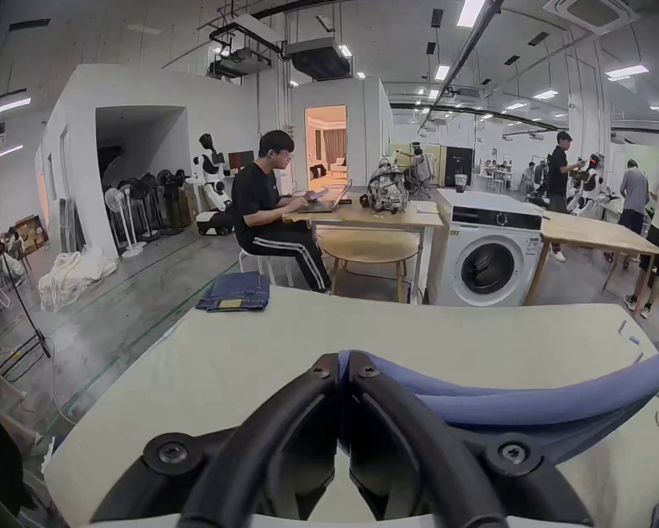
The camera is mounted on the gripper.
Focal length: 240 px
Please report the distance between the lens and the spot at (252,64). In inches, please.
About 155 in

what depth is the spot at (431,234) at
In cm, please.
About 150 cm

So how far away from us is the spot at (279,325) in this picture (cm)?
About 77 cm

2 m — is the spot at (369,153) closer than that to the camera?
No

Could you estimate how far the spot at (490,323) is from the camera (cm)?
About 71 cm

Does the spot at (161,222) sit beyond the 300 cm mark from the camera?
Yes

